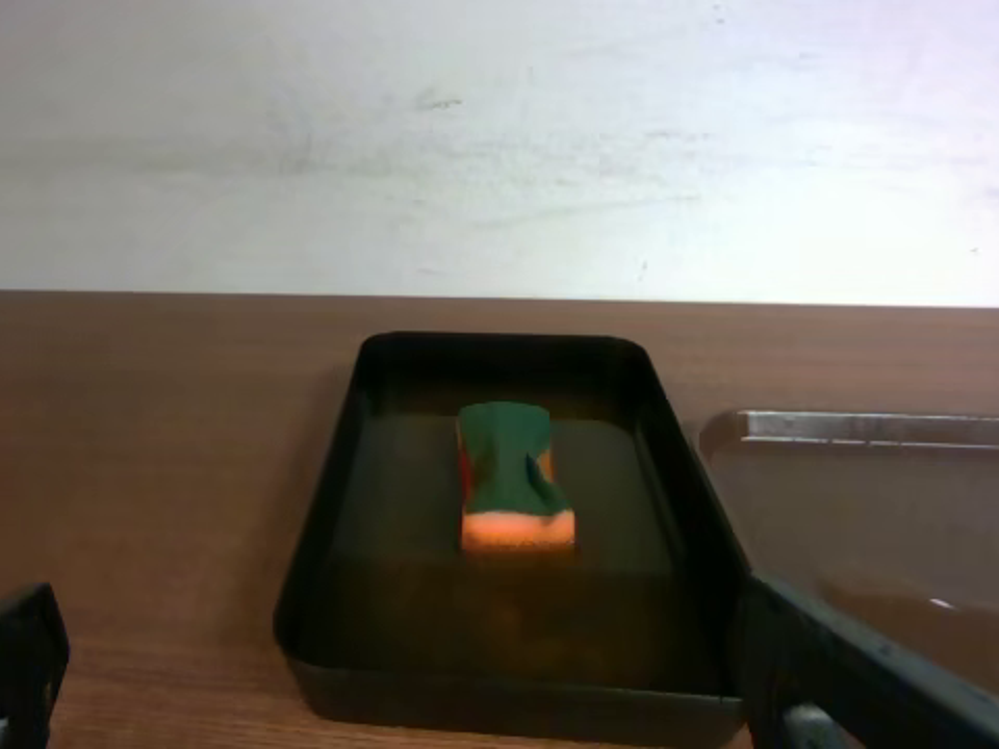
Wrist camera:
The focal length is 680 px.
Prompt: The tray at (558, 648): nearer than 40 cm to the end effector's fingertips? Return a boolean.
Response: true

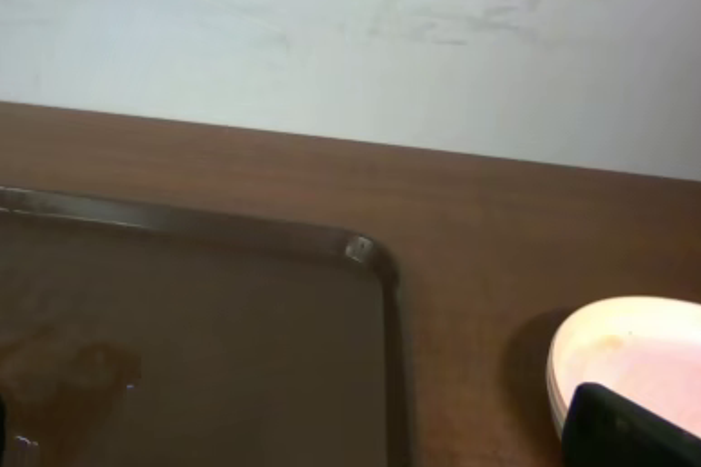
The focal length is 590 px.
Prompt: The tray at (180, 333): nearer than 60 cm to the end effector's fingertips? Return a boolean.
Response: true

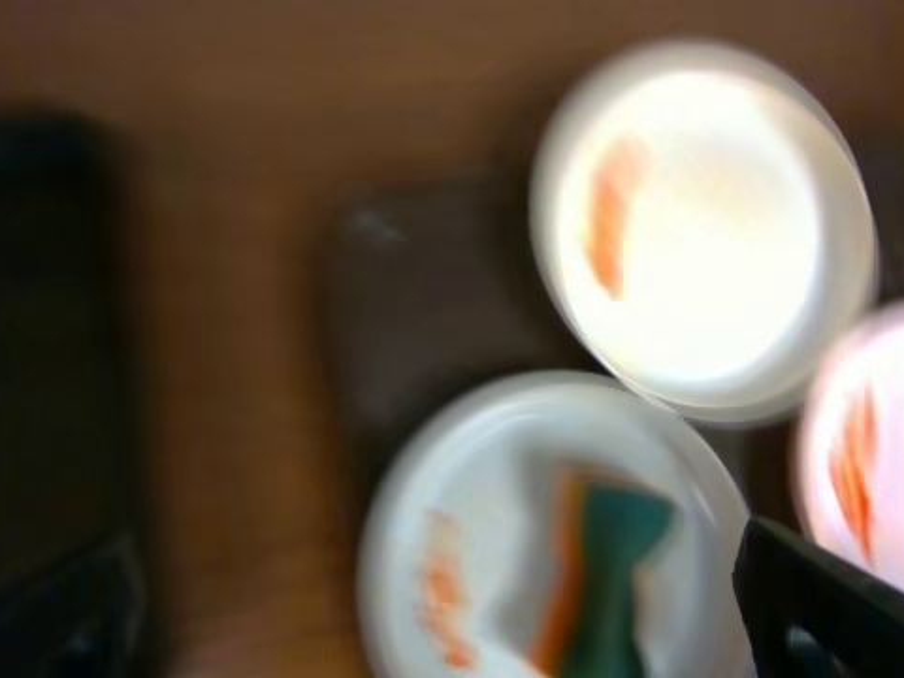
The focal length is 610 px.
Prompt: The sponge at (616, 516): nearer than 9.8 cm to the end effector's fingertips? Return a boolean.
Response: false

